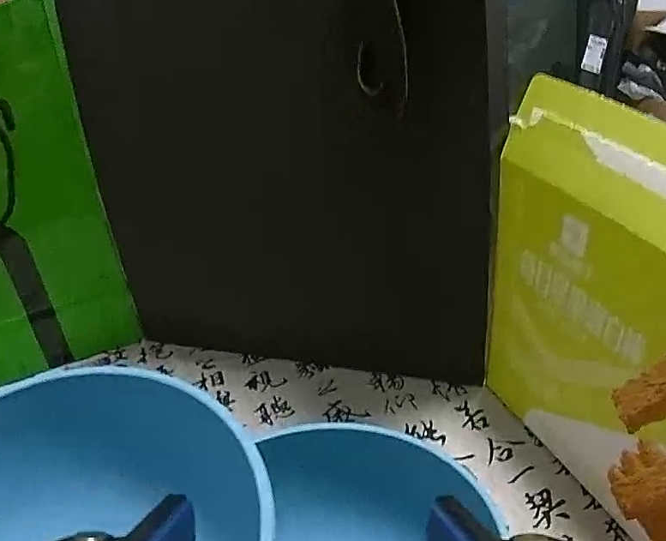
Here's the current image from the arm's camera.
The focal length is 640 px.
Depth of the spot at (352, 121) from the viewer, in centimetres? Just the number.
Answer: 33.4
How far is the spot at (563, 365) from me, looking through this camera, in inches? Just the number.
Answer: 12.4
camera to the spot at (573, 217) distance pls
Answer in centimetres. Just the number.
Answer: 27.9
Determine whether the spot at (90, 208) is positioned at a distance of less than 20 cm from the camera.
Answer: No.
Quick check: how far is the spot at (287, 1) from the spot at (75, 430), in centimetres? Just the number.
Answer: 23.0
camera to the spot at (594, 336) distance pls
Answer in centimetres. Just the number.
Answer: 28.5
